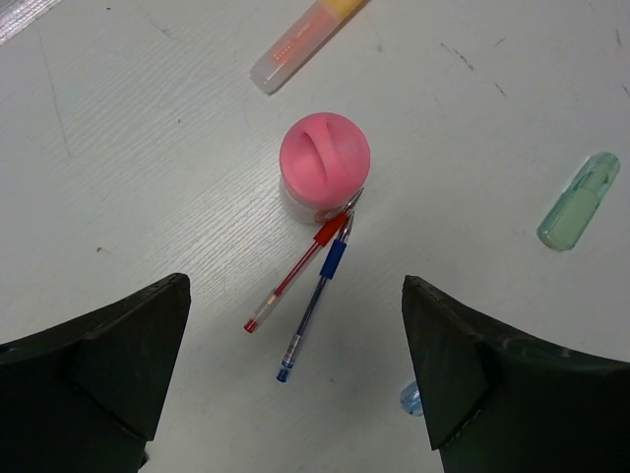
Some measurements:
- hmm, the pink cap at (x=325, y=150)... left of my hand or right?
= right
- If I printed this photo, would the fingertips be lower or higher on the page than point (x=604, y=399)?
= higher
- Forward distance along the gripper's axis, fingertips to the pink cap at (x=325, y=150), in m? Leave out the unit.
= 0.053
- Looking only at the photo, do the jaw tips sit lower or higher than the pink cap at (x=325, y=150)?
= lower
